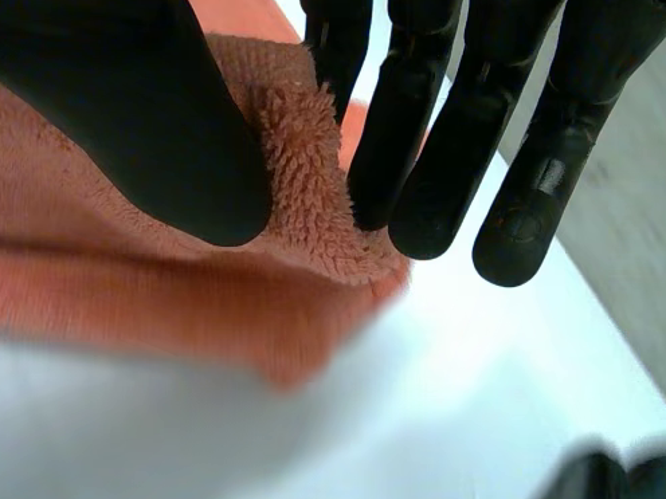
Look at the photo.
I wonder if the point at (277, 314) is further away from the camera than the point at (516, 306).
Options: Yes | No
No
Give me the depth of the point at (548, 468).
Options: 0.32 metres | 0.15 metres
0.32 metres
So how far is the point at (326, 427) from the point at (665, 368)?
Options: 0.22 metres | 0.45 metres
0.45 metres
